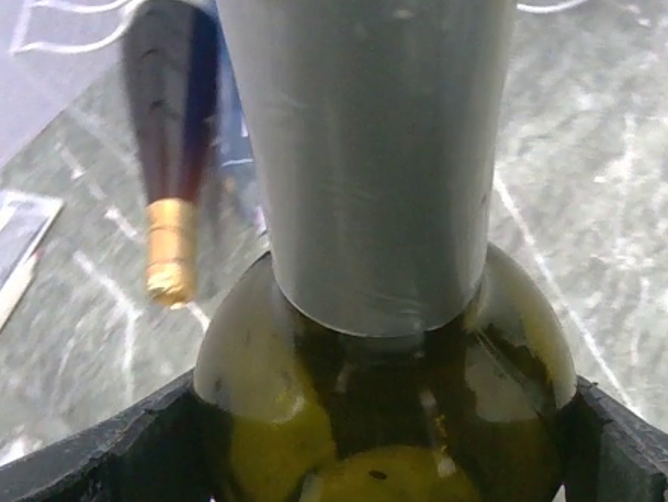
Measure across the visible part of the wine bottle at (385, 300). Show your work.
Physical size ≈ 6.3 cm
Opposite edges: (222, 300), (546, 300)
Size in pixels = 546 - 222 = 324 px
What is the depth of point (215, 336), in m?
0.121
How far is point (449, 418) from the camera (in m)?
0.108
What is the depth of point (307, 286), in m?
0.096
